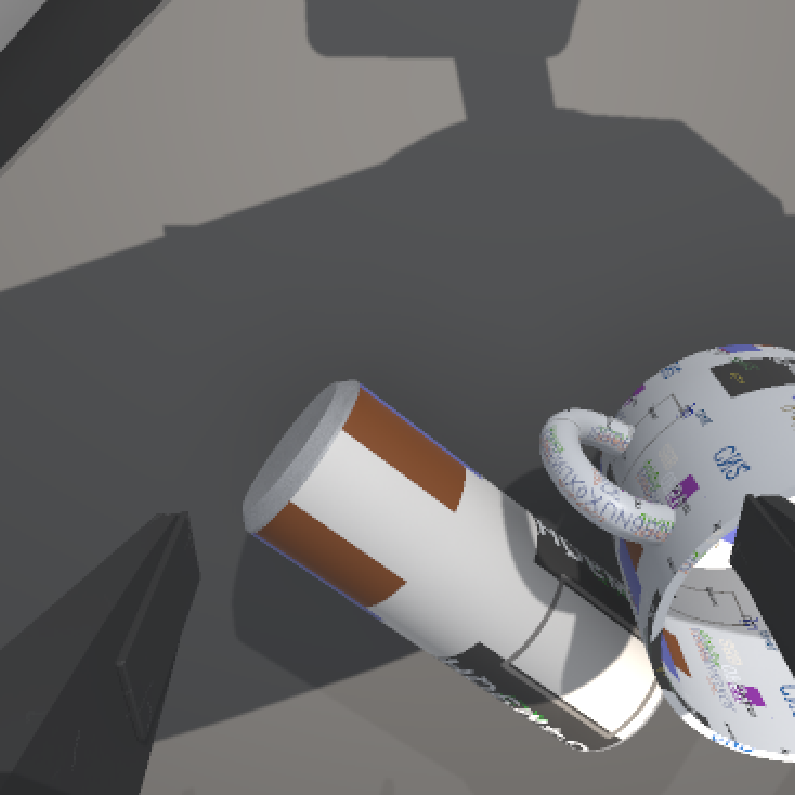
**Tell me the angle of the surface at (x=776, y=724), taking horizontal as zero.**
90°

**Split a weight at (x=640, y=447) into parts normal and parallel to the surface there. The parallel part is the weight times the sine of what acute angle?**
88°

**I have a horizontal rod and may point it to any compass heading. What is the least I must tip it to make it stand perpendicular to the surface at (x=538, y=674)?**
87°

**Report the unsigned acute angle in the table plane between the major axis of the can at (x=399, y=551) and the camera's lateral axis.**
39°

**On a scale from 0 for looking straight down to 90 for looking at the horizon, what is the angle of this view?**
24°

